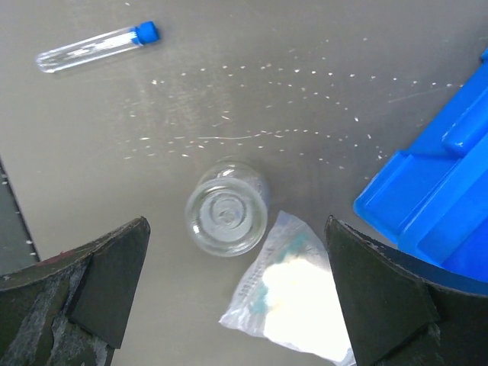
To centre the blue bin at (425, 201) in a zoomed-in view, which direction should the view window pan, right or left?
=> Right
To reach the blue bin at (425, 201) from the image centre, should the gripper move away from or towards the image's left edge?
=> Away from
